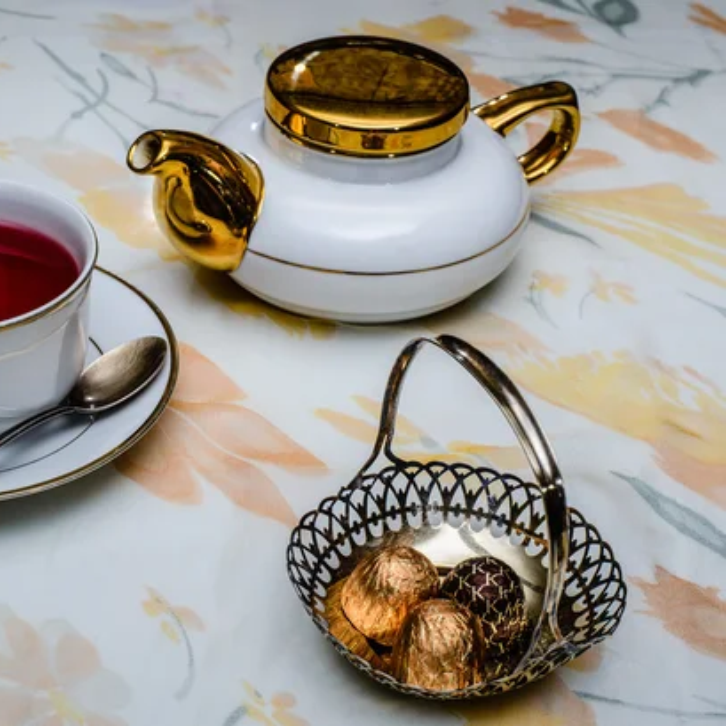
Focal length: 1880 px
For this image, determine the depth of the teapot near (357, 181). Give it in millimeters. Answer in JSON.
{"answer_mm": 710}
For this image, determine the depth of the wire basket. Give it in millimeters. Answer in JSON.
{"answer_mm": 629}
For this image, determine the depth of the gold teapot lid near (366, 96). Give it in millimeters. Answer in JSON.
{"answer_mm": 709}
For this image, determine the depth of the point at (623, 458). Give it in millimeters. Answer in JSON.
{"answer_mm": 677}
